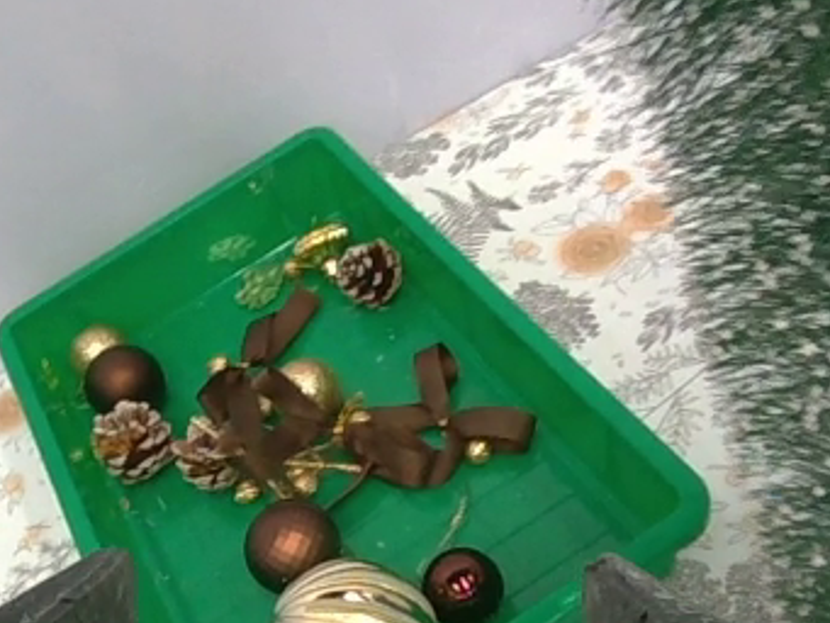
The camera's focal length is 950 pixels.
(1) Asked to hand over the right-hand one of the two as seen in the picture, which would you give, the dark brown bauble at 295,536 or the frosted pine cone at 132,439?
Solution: the dark brown bauble
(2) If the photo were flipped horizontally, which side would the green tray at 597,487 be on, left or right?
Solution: left
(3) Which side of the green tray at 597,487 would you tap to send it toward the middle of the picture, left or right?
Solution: right
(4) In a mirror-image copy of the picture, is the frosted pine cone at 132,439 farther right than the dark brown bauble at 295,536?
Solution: yes
